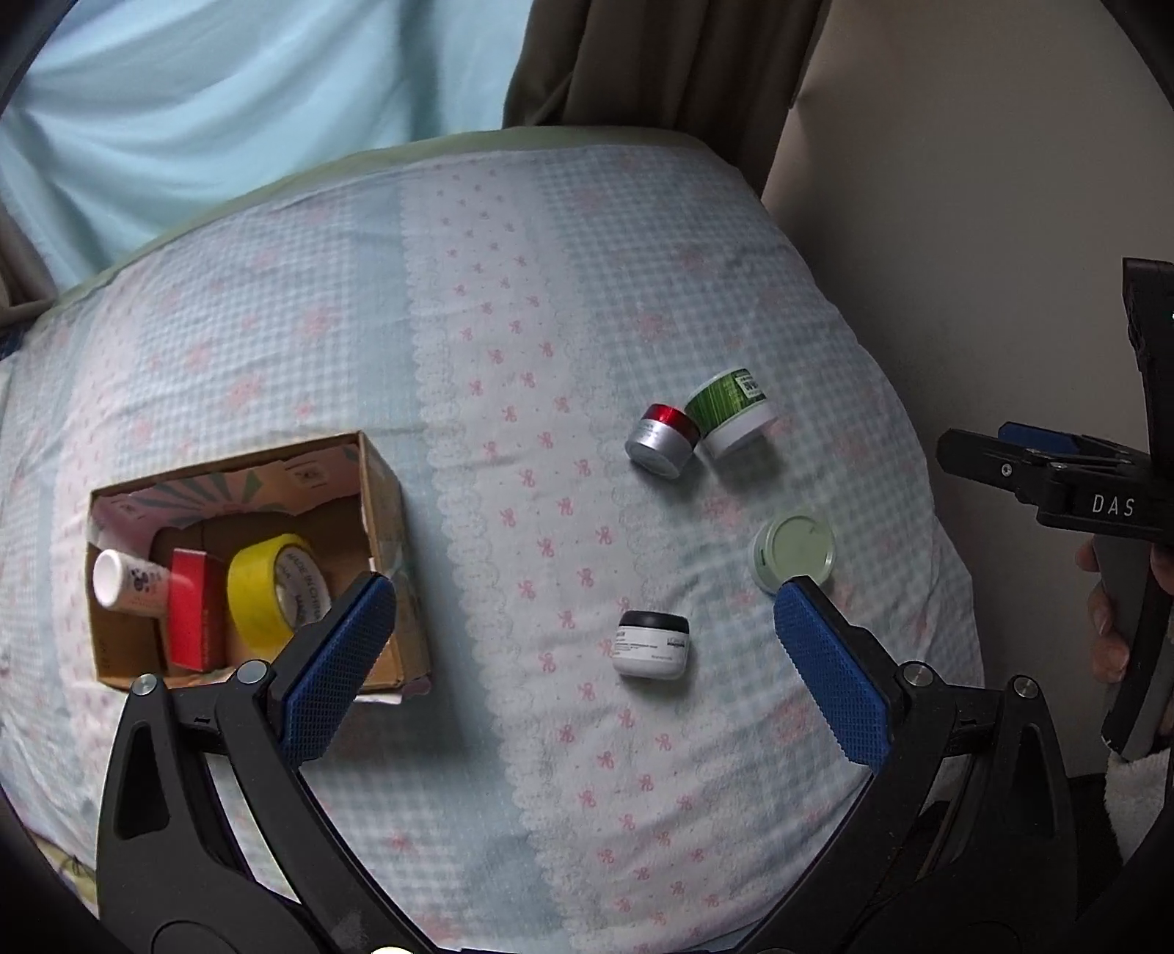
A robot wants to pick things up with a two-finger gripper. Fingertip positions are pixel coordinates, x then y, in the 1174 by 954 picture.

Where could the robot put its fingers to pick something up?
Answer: [[600, 638], [694, 651]]

